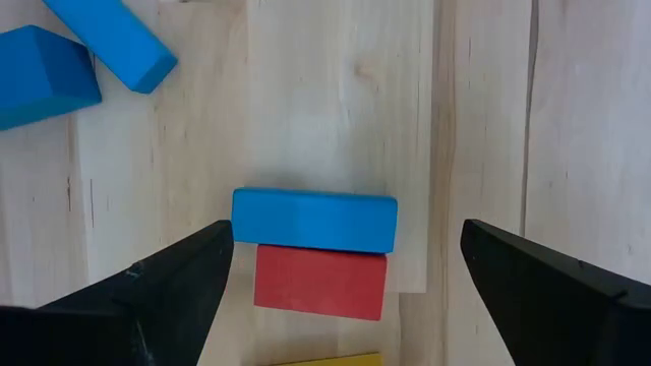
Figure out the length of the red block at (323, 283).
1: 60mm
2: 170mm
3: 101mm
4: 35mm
1
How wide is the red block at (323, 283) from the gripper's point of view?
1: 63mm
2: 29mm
2
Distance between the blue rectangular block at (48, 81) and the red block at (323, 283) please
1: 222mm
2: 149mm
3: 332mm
2
